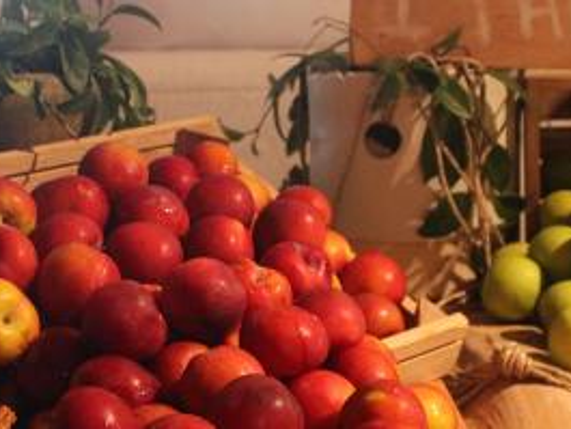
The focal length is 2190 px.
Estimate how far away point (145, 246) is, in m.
1.755
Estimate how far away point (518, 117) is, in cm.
227.5
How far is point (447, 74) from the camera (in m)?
2.147
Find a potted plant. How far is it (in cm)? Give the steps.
Pixel: (406, 151)
Edges: (296, 57), (509, 236)
Apparent size = √((509 − 296)² + (236 − 57)²) = 278 px
Physical size ≈ 27.8 cm
Distance from the camera = focal length × physical size / apparent size = 2190 × 27.8 / 278 = 219.0 cm
